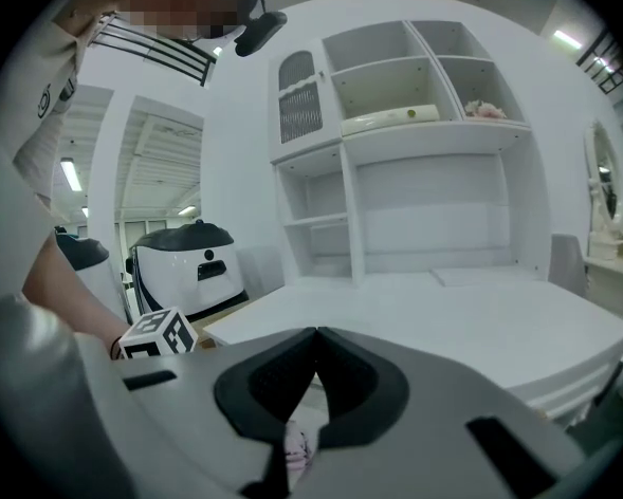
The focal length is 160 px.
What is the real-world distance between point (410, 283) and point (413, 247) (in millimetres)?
191

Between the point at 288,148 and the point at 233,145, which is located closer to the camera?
the point at 288,148

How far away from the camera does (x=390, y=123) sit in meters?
0.384

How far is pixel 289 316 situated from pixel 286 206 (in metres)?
0.426

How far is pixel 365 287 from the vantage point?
53.9 cm

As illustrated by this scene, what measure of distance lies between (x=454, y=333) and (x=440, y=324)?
0.136 ft

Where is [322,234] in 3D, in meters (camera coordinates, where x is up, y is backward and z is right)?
(0.077, -0.791, 0.053)

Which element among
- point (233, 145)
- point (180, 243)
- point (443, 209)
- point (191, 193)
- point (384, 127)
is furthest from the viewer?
point (191, 193)

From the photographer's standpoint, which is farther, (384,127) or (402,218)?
(402,218)

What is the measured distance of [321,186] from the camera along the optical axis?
762mm

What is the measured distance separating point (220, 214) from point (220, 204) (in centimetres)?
7.8

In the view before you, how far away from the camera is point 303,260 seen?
2.427 feet

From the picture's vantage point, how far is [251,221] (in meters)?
1.042

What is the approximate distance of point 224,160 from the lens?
1.119 metres

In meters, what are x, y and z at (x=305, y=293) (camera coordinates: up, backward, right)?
(-0.152, -0.542, -0.022)

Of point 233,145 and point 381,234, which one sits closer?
point 381,234

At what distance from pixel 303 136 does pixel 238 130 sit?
2.946 ft

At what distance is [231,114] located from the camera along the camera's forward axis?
104.8 centimetres

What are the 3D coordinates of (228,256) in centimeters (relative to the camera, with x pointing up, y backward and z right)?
(-3.8, -84.1, -46.2)

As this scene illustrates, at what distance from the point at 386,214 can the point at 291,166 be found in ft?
1.478

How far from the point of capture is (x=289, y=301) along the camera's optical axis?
48.5 cm

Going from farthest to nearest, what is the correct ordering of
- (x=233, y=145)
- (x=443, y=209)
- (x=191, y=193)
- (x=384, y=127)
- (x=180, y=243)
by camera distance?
(x=191, y=193) → (x=233, y=145) → (x=180, y=243) → (x=443, y=209) → (x=384, y=127)

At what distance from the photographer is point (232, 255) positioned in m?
0.874
